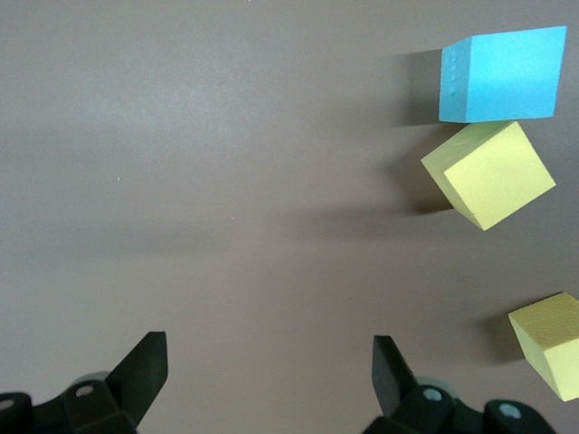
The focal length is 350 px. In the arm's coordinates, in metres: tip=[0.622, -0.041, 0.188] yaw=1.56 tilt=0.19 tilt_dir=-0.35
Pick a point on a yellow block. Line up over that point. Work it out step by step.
Yellow block: pixel (489, 171)
Going straight down, the gripper lands at: (294, 232)
Offset right in the image ~ 0.151 m
Offset up in the image ~ 0.069 m
Image right, in the arm's axes = (cos(yaw), sin(yaw)) = (cos(1.56), sin(1.56)) = (0.011, 1.000)
Image up, in the arm's axes = (-sin(yaw), cos(yaw)) = (-1.000, 0.011)
Move = offset right * image right + offset up * image up = 0.151 * (0.011, 1.000) + 0.069 * (-1.000, 0.011) = (-0.067, 0.152) m
Target = tip + move = (0.622, -0.041) + (-0.067, 0.152) = (0.555, 0.111) m
Length of the move = sqrt((-0.067)**2 + 0.152**2) = 0.166 m
Lined up before moving (within 0.02 m)? 0.166 >= 0.02, so no
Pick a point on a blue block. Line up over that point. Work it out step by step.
Blue block: pixel (498, 76)
Going straight down, the gripper lands at: (294, 232)
Offset right in the image ~ 0.148 m
Offset up in the image ~ 0.135 m
Image right, in the arm's axes = (cos(yaw), sin(yaw)) = (cos(1.56), sin(1.56)) = (0.011, 1.000)
Image up, in the arm's axes = (-sin(yaw), cos(yaw)) = (-1.000, 0.011)
Move = offset right * image right + offset up * image up = 0.148 * (0.011, 1.000) + 0.135 * (-1.000, 0.011) = (-0.133, 0.149) m
Target = tip + move = (0.622, -0.041) + (-0.133, 0.149) = (0.489, 0.108) m
Length of the move = sqrt((-0.133)**2 + 0.149**2) = 0.200 m
Lined up before moving (within 0.02 m)? 0.200 >= 0.02, so no
